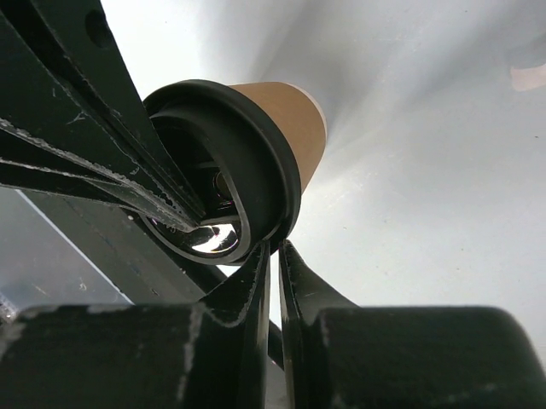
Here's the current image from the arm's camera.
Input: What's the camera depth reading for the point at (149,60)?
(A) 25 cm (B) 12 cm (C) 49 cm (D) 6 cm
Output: (A)
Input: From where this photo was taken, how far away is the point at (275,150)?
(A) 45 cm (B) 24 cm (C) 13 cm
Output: (C)
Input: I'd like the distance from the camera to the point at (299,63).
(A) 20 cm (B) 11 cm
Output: (A)
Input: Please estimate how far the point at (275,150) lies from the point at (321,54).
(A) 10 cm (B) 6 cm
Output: (A)
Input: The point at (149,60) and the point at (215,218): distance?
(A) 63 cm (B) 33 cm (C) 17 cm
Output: (C)
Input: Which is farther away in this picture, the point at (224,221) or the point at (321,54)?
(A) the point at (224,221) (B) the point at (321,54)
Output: (B)
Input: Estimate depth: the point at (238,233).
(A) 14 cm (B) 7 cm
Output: (A)
